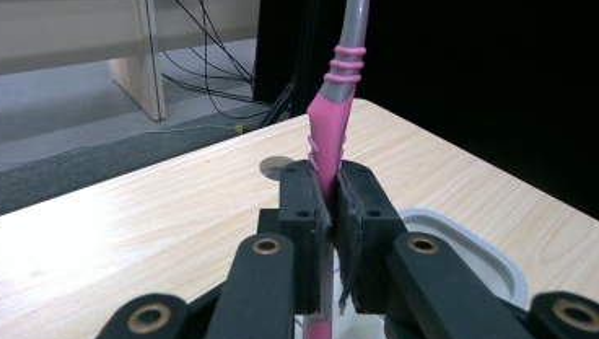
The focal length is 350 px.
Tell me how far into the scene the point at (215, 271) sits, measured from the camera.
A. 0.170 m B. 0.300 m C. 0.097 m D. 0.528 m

B

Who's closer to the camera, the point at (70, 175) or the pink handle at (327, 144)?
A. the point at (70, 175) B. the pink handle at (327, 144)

B

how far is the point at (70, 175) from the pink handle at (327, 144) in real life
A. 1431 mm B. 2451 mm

A

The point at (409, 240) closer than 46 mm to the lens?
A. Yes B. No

B

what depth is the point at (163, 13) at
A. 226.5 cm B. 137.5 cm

B

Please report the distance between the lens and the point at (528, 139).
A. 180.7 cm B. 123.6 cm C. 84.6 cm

C

